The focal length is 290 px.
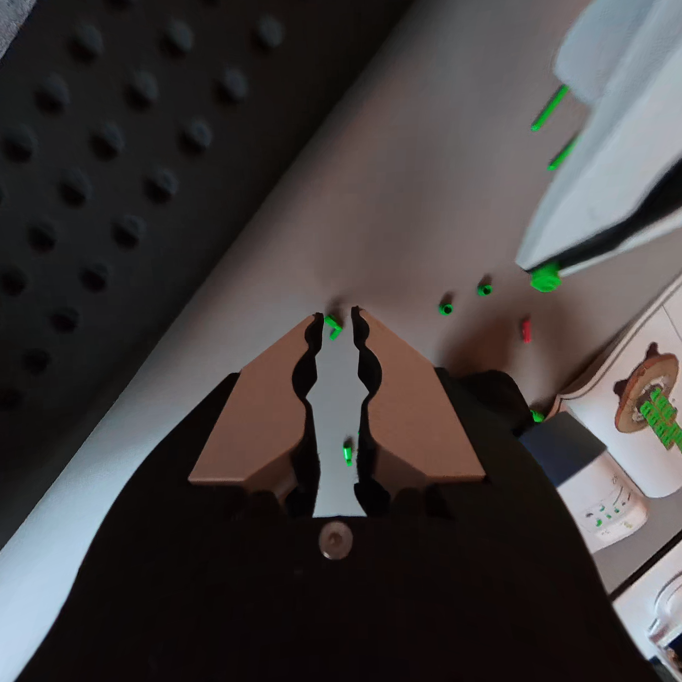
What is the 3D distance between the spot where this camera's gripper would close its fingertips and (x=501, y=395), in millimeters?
103

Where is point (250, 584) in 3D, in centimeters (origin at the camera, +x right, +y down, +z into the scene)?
(-1.4, 3.8, 4.5)

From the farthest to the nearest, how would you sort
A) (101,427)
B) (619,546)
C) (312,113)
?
(619,546) > (101,427) > (312,113)

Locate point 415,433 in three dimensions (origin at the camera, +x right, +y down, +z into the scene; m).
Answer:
(0.019, 0.024, 0.074)

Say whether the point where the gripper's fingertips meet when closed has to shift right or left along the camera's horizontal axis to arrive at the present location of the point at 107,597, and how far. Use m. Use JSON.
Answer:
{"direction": "left", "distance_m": 0.037}

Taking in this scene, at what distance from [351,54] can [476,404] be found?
0.145 meters

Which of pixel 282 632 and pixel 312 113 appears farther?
pixel 312 113

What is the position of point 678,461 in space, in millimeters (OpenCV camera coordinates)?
(300, 107, 254)

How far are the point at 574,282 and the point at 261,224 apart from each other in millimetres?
203

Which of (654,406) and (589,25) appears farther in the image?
(654,406)

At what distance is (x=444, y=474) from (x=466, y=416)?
0.068 ft

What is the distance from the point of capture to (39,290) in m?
0.117

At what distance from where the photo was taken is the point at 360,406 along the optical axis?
18.7cm

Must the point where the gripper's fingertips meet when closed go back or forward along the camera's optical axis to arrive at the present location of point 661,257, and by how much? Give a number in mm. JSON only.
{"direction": "forward", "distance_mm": 46}

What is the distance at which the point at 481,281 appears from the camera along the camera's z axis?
0.179m

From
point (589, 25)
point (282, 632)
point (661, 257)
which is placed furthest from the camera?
point (661, 257)

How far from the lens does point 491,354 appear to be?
0.196 metres

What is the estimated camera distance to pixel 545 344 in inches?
7.94

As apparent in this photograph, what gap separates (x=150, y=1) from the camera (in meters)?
0.100

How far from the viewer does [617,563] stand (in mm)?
298

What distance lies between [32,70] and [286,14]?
0.092 meters

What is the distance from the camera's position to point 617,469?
0.250 m

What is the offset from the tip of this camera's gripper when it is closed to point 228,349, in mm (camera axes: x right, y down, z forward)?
(-62, 18, 8)

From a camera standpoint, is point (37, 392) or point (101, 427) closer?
point (37, 392)

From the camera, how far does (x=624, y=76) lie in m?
0.064

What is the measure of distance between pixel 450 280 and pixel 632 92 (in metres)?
0.113

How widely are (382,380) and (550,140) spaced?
7.07 inches
